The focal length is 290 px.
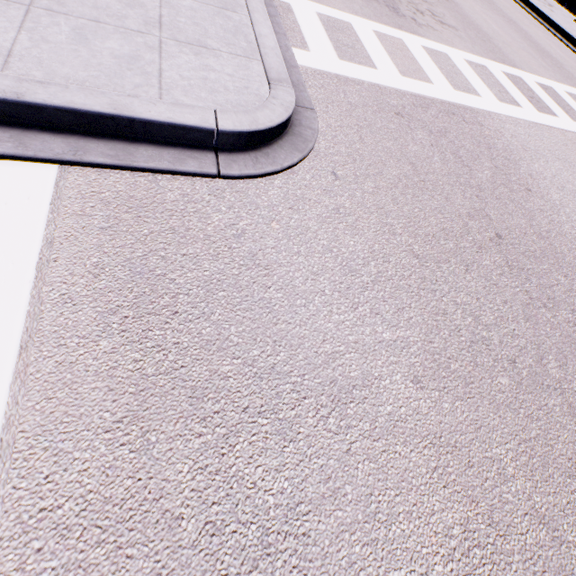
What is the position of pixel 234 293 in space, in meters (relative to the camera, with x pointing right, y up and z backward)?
(-0.45, -0.05, -2.41)

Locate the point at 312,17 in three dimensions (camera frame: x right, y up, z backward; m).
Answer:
(0.50, 5.47, -5.83)

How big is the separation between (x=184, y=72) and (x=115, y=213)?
1.98 m

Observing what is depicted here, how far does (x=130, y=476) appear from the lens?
167 centimetres

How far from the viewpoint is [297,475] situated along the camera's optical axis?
191 centimetres

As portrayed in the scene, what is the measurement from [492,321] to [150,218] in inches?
143

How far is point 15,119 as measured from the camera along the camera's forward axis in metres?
2.49

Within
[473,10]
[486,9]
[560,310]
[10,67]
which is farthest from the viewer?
[486,9]

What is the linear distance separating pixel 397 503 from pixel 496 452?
107cm

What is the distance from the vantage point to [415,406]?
2.40 m

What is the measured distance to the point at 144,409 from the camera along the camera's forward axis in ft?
6.04

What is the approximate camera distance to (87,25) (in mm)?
3135

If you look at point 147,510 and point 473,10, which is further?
point 473,10

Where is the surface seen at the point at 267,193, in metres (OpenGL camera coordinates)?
(-0.22, 1.01, -3.08)

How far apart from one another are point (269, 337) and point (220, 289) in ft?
1.87

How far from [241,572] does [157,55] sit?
468 centimetres

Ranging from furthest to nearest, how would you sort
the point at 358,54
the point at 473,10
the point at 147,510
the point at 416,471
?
the point at 473,10, the point at 358,54, the point at 416,471, the point at 147,510

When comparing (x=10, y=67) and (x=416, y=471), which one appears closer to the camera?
(x=416, y=471)

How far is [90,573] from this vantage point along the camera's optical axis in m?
1.45

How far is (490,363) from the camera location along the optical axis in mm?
2855

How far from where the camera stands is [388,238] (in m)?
3.29

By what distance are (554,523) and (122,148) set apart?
4860 mm

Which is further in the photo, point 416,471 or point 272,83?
point 272,83
